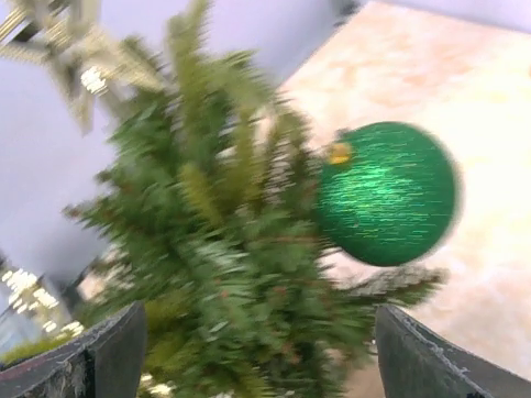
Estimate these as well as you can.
In the camera's view, would moving the gripper a little to the right bring it sideways nearer to the green glitter ball?
[A] yes
[B] no
[A] yes

Because of the green glitter ball, which side of the frame is the risky lane, left or right?
[A] right
[B] left
[A] right

